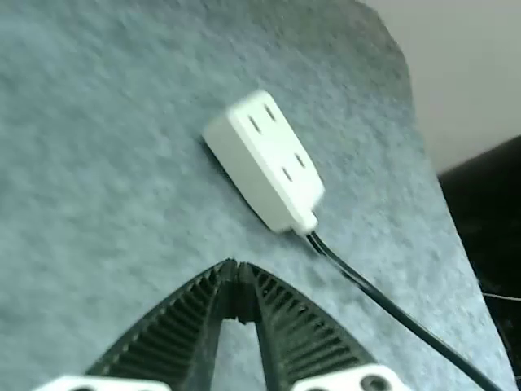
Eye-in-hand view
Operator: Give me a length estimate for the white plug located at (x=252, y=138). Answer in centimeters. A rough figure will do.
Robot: 6cm.
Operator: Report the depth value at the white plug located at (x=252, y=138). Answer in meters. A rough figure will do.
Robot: 0.14m.
